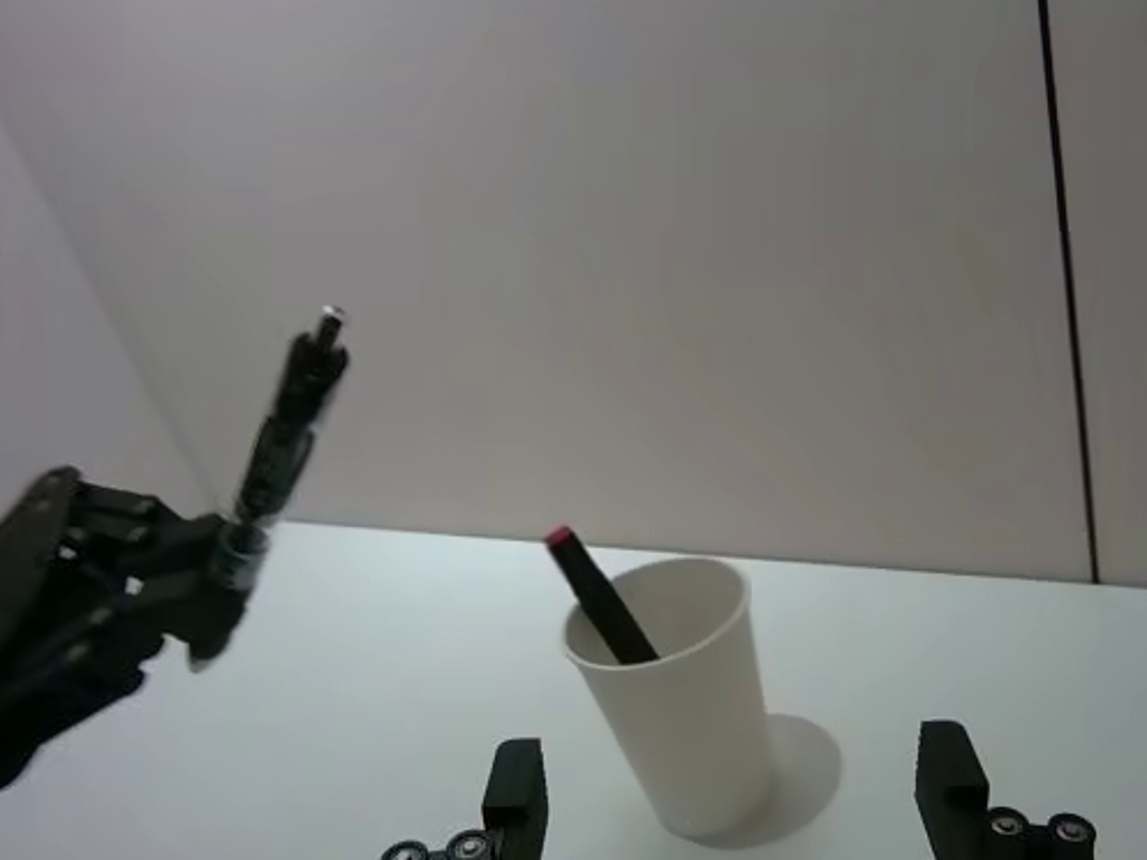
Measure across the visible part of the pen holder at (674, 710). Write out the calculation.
Actual size ≈ 13.3 cm
Opposite edges: (649, 563), (690, 838)
Size in pixels = √((690 - 649)² + (838 - 563)²) = 278 px
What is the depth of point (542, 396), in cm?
68.9
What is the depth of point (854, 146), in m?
0.48
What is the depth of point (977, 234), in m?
0.47
